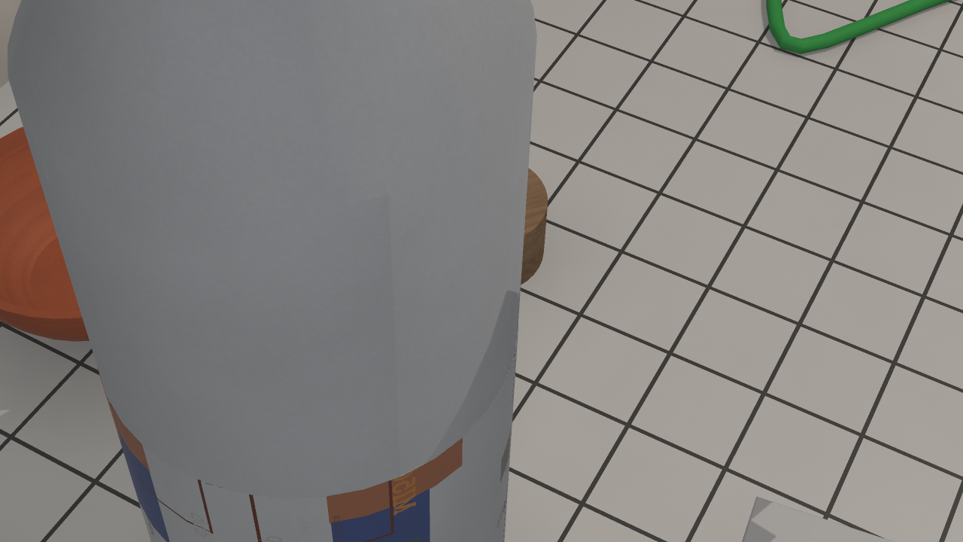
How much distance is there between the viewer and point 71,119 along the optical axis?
0.21 meters

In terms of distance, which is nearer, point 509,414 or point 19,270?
point 509,414

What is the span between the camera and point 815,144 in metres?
0.56

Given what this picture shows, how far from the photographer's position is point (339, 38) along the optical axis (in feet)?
0.65

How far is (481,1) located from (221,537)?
0.13m

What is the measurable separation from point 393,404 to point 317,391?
1.6cm

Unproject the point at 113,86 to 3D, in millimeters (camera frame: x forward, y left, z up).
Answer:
(202, 54, 27)

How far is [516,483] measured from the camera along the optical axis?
447mm

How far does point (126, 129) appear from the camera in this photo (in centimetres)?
20.3

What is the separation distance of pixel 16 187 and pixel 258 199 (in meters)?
0.33

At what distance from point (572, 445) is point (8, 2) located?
31.2 cm

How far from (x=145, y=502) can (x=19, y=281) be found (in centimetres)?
22.1

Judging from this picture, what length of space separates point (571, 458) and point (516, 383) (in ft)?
0.12

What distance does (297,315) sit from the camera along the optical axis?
222 mm

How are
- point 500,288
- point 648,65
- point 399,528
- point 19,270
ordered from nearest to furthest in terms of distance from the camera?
point 500,288 → point 399,528 → point 19,270 → point 648,65

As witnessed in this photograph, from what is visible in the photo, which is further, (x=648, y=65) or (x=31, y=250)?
(x=648, y=65)

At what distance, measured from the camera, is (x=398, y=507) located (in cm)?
27.4

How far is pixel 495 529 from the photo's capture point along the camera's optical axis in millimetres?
323

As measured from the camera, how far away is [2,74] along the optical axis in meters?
0.60

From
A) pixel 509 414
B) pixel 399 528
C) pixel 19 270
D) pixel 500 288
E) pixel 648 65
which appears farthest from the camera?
pixel 648 65

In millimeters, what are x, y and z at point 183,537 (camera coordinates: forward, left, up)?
(289, 62, -56)

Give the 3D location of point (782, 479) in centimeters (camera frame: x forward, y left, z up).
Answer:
(45.0, -9.8, -6.8)
